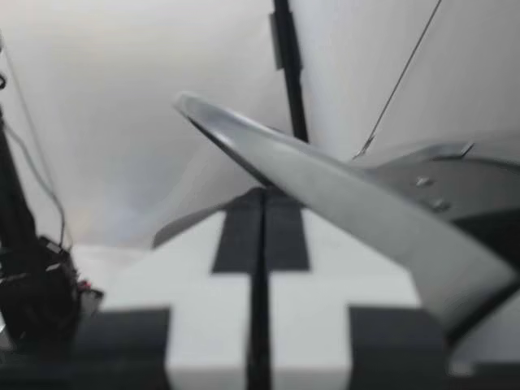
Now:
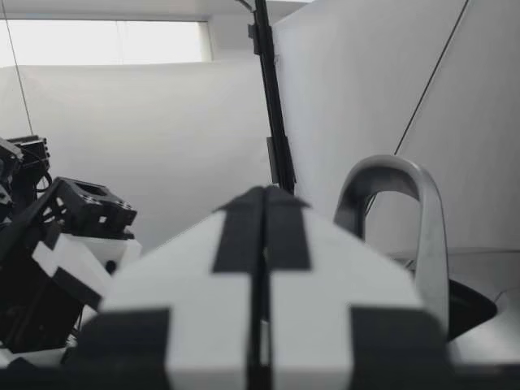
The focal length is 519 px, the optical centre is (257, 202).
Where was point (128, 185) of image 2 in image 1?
[110, 78]
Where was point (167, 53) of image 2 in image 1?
out of view
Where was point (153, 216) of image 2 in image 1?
[141, 113]
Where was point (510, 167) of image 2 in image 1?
out of view
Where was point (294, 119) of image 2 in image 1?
out of view
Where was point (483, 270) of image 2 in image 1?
out of view
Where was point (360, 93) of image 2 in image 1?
out of view
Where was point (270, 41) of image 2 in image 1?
out of view
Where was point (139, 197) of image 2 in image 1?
[124, 91]
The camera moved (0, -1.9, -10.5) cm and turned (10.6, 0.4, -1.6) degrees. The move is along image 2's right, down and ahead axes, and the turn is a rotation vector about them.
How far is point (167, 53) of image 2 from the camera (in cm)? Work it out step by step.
Match in image 1: out of view, so can't triangulate
Depth by eye ≈ 266.6 cm
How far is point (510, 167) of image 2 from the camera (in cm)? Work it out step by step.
Match in image 1: out of view, so can't triangulate
Depth by eye ≈ 48.4 cm
